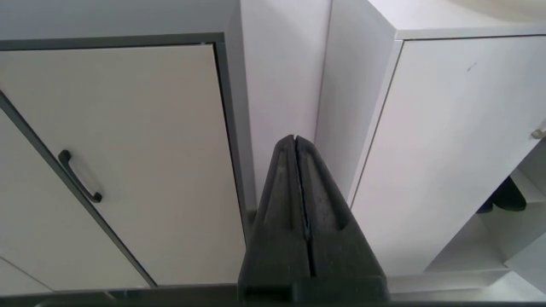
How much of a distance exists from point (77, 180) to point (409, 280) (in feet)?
3.081

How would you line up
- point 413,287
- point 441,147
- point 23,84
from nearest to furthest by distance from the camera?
point 23,84
point 441,147
point 413,287

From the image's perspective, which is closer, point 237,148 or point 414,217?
point 237,148

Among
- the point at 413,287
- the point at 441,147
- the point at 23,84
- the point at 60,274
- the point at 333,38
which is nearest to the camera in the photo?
the point at 23,84

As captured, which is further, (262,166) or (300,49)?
(262,166)

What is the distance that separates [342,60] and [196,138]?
291mm

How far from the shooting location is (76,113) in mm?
352

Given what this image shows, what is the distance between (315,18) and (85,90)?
0.448 meters

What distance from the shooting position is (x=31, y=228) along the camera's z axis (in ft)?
1.716

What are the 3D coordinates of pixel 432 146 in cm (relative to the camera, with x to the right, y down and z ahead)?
(24.5, -1.7, 42.1)

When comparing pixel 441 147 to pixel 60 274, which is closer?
pixel 441 147

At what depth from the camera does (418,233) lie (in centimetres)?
61.0

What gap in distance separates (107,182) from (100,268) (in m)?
0.340

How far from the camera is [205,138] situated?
0.394 m

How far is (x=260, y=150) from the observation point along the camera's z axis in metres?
0.830

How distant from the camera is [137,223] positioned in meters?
0.532

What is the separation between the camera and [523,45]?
12.40 inches

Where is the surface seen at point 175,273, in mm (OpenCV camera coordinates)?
(-244, 293, 698)

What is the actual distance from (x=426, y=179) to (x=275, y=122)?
15.85 inches

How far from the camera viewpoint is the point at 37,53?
0.973ft

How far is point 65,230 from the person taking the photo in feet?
1.757

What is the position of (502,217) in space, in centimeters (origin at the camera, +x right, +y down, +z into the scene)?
(66.6, 17.4, 79.8)

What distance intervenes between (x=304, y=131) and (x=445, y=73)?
0.462 m
